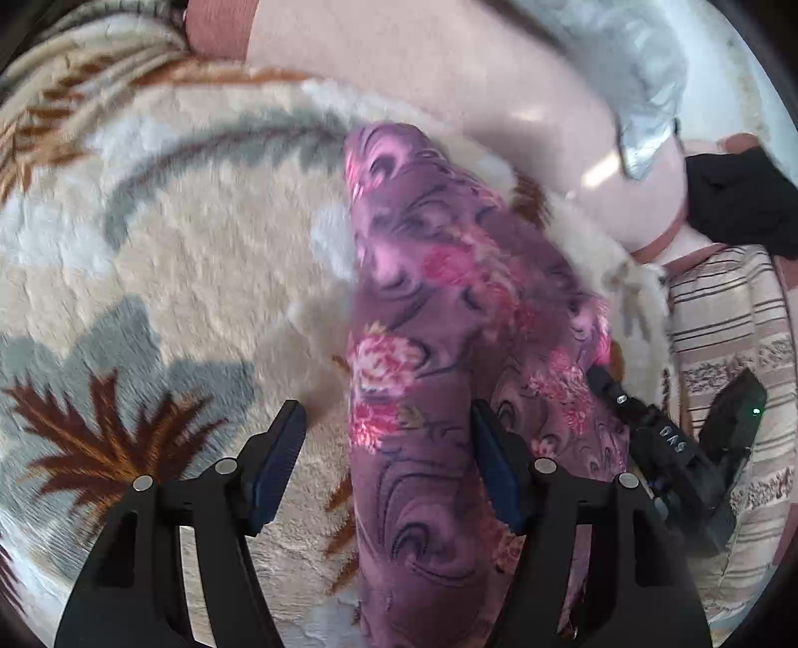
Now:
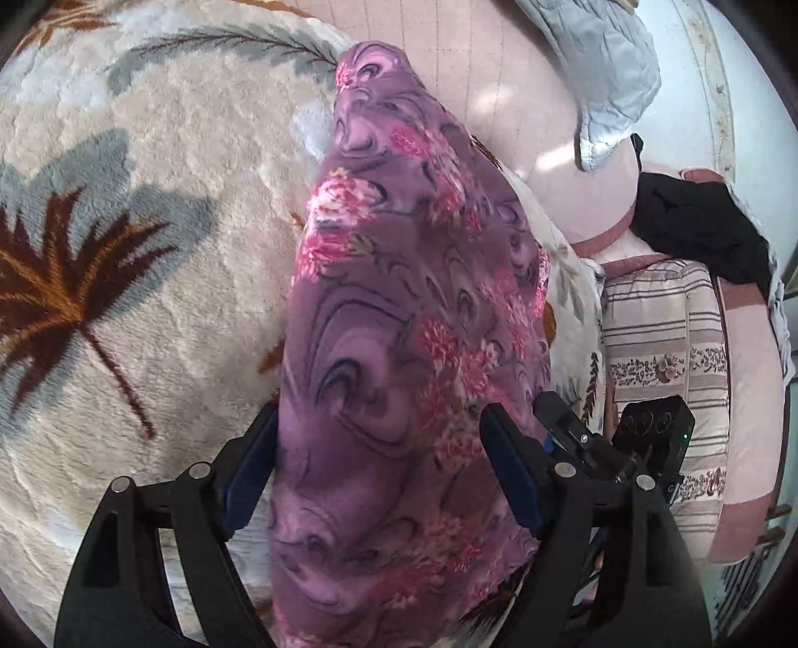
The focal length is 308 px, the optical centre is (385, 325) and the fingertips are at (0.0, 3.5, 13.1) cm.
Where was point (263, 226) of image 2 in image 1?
[307, 380]
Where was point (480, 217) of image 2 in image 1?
[535, 308]
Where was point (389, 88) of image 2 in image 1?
[410, 190]
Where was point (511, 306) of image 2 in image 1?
[566, 381]
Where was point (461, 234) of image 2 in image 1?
[516, 339]
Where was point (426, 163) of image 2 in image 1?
[468, 288]
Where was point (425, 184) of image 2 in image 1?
[470, 316]
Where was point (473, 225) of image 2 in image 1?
[528, 322]
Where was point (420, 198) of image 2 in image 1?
[466, 337]
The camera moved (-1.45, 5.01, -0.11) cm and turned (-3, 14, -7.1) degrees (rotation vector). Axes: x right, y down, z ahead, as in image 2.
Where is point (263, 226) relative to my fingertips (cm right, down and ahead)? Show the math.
Match in image 1: (307, 380)
Lens distortion: too large to triangulate
Estimated depth ≈ 11.3 cm
Right of the camera ≈ -4.9 cm
Down from the camera ≈ -4.0 cm
Offset = (right, down, depth) - fingertips = (-4.9, -4.0, 11.3) - (0.0, 3.5, 13.1) = (-4.9, -7.5, -1.8) cm
Between the fingers? no
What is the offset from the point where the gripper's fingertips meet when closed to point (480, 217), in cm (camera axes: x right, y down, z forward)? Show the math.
Match in image 1: (535, 308)
Lens distortion: too large to triangulate
Estimated depth ≈ 15.2 cm
Right of the camera ≈ 5.1 cm
Down from the camera ≈ -5.8 cm
Offset = (right, down, depth) - fingertips = (5.1, -5.8, 15.2) - (0.0, 3.5, 13.1) = (5.1, -9.3, 2.1) cm
Between the fingers? no
